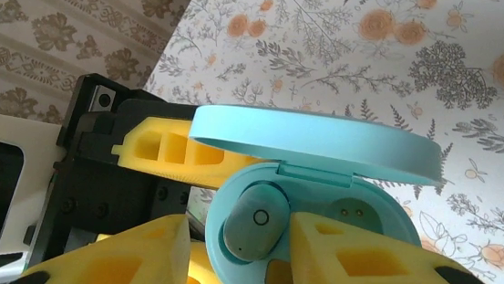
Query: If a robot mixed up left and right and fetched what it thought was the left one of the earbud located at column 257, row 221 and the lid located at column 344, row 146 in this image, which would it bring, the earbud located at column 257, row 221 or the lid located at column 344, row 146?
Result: the lid
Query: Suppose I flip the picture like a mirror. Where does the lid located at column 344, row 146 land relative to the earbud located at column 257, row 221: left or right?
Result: left
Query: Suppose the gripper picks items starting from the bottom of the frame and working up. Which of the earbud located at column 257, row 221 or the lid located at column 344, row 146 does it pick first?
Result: the earbud
